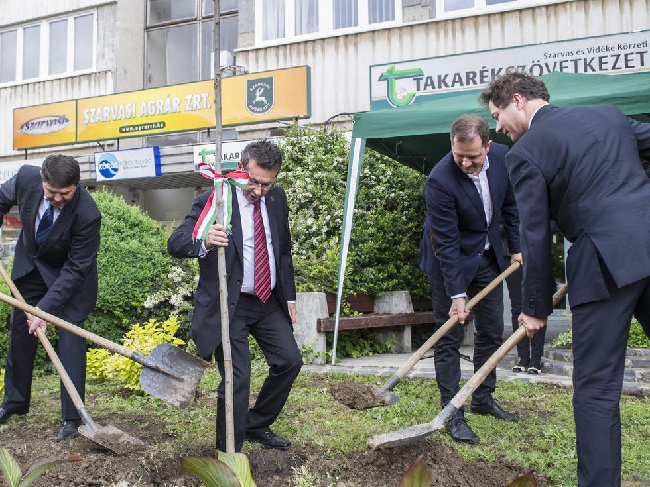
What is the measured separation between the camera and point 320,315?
23.3 ft

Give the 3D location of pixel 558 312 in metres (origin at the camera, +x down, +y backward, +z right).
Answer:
(1.00, -10.57, 3.37)

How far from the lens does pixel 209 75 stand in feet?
51.9

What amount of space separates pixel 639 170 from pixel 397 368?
3720 mm

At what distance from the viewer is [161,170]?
14.1 m

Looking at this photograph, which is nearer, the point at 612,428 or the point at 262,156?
the point at 612,428

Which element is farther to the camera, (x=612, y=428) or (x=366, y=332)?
(x=366, y=332)

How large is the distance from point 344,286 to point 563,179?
461 cm

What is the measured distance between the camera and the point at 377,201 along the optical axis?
337 inches

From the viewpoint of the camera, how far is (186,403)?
15.8 feet

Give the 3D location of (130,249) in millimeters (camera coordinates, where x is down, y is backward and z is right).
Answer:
(64, -7240, -2053)

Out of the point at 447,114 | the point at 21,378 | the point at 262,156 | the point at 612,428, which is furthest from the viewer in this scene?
the point at 447,114

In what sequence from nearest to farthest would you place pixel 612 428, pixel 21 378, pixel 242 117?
pixel 612 428 → pixel 21 378 → pixel 242 117

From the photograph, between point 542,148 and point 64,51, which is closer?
point 542,148

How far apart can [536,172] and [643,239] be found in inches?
19.9

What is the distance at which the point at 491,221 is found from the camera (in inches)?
183

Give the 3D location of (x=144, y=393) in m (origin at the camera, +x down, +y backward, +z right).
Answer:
(1.26, -5.78, -1.51)

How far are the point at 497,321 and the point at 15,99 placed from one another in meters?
14.8

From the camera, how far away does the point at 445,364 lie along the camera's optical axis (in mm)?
4613

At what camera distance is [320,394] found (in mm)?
5485

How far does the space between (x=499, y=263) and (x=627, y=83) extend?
121 inches

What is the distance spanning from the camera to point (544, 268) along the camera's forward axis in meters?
3.21

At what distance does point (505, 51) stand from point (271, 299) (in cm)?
700
